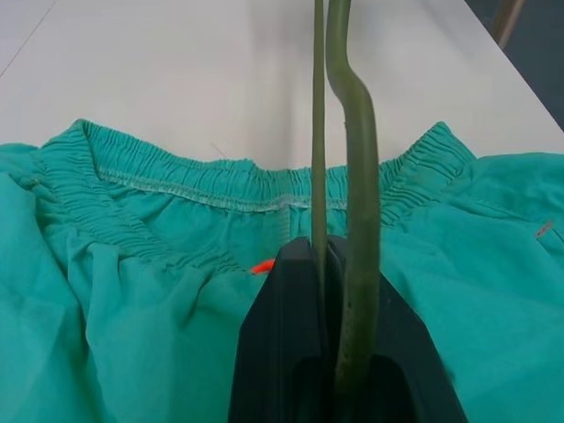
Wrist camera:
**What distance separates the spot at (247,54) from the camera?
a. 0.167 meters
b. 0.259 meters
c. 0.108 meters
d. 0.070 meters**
b

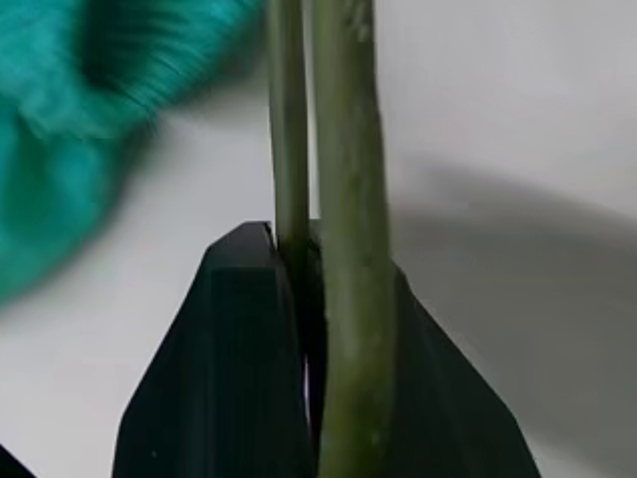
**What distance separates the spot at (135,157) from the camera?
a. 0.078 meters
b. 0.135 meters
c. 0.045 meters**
b

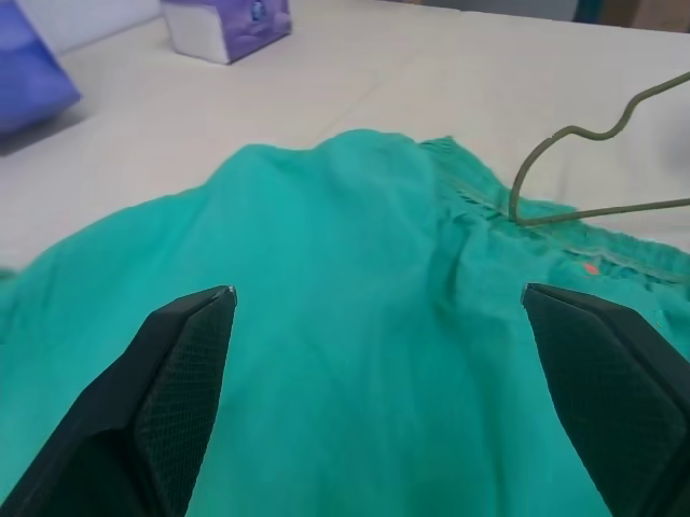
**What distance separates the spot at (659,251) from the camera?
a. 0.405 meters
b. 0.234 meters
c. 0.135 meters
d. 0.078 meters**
b

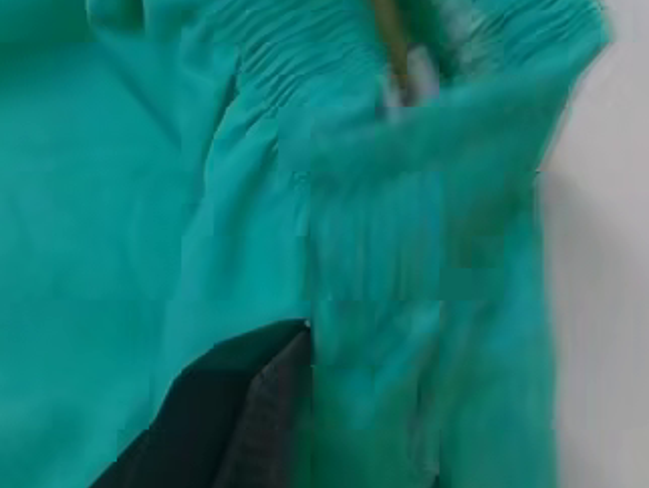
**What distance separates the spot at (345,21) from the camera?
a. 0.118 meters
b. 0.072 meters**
a

